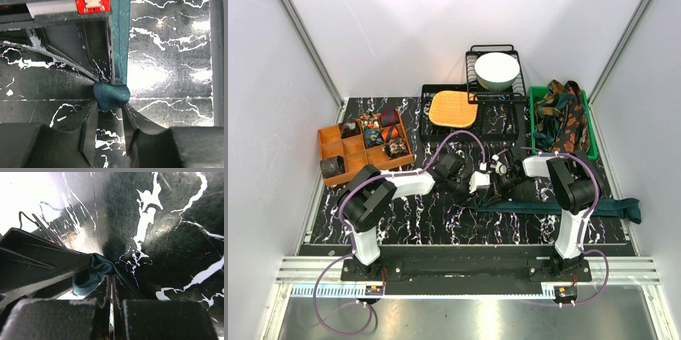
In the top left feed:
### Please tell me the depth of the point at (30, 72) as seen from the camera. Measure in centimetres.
Approx. 15.7 cm.

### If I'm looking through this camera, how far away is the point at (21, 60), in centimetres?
Approx. 15.6 cm.

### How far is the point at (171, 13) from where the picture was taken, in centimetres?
Approx. 18.1 cm.

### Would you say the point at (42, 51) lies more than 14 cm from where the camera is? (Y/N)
N.

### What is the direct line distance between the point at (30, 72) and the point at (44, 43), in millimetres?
Approx. 62 mm.

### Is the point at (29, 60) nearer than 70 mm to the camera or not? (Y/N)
N.

